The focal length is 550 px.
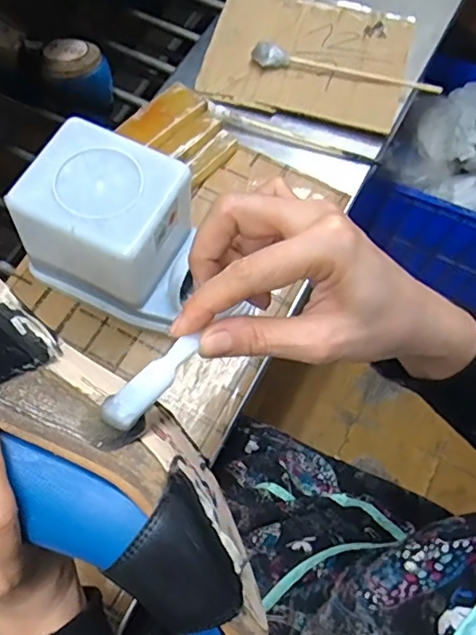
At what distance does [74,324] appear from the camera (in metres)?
0.47

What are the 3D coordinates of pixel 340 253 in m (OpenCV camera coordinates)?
(0.041, -0.025, 0.238)

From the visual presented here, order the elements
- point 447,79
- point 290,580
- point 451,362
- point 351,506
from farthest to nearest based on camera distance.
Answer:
point 447,79, point 351,506, point 290,580, point 451,362

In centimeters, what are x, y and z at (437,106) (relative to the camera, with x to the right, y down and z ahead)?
(41.0, -43.5, 125.2)

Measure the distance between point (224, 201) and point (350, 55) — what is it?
47.9 centimetres

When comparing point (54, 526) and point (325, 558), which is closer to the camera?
point (54, 526)

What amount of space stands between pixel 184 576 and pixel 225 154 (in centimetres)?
43.7

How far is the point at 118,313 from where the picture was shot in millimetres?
465

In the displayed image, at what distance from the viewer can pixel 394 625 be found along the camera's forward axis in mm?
245

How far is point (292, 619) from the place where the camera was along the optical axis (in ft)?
1.10

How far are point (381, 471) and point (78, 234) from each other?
1039 mm

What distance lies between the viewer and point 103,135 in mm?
434

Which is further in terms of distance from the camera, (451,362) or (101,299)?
(101,299)

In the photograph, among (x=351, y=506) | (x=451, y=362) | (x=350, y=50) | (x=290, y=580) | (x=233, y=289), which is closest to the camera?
(x=233, y=289)

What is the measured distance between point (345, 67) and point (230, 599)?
0.58 metres

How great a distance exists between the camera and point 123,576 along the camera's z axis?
0.673ft

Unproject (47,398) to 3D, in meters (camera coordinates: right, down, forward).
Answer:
(-0.074, 0.032, 0.209)

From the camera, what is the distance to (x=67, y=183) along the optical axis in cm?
41.1

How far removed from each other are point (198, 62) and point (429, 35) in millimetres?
278

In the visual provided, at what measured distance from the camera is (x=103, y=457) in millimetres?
202

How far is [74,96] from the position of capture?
63.1cm

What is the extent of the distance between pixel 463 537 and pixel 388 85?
0.51 metres

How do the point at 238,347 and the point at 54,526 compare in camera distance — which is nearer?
the point at 54,526
